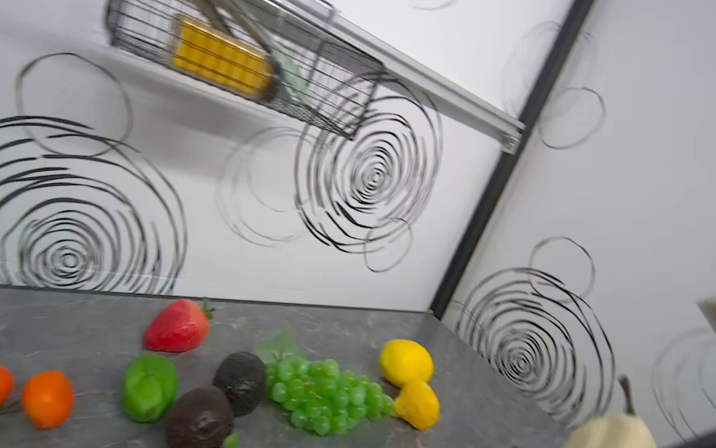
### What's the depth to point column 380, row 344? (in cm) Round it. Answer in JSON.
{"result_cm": 71}

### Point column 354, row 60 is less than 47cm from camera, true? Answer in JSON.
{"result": false}

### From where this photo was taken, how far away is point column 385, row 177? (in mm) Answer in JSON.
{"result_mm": 780}

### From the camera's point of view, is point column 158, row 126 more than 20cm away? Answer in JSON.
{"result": true}

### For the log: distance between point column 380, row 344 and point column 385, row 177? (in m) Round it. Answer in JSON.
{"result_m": 0.29}

